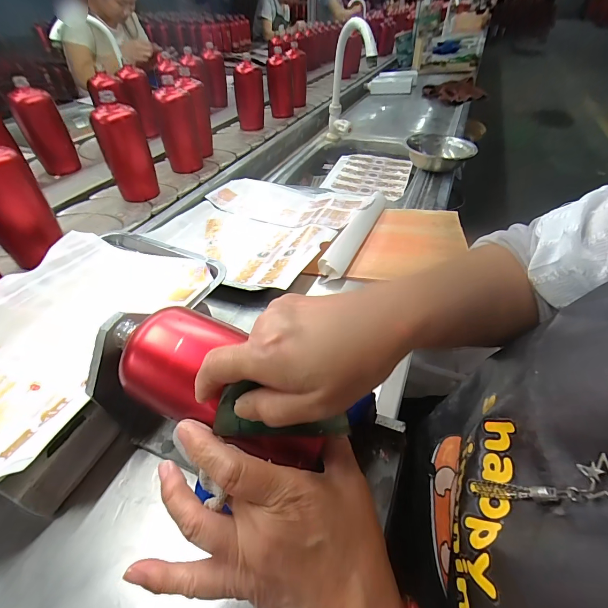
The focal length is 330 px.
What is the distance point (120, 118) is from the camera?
585 millimetres

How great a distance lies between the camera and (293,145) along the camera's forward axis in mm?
995

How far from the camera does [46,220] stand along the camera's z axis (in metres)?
0.503

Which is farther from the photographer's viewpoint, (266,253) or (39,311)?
(266,253)

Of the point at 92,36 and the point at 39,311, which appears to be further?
the point at 92,36

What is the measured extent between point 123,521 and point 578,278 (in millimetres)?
410

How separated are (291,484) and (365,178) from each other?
2.652ft

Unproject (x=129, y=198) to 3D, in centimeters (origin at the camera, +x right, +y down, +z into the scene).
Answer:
(-36.9, -22.6, 68.8)

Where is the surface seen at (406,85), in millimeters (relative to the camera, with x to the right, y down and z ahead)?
(481, -1032, 1518)

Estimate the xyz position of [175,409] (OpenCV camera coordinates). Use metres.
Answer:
(-0.094, 0.076, 0.243)

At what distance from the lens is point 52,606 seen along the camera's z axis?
25.2 cm

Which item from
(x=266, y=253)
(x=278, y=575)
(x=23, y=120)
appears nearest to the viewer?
(x=278, y=575)

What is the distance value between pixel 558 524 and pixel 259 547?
0.146 m

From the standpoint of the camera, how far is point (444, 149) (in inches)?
31.22

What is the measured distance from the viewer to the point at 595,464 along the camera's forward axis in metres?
0.159

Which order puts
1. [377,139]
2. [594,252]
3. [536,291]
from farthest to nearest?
[377,139] → [536,291] → [594,252]

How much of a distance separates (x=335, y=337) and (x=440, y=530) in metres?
0.240

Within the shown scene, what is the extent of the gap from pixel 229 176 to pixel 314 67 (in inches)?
45.78

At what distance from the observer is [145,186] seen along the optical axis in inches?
26.63

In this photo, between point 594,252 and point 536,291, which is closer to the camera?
point 594,252

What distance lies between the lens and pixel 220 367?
0.188 m

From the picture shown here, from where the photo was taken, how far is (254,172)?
34.32 inches

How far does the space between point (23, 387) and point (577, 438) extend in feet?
1.476
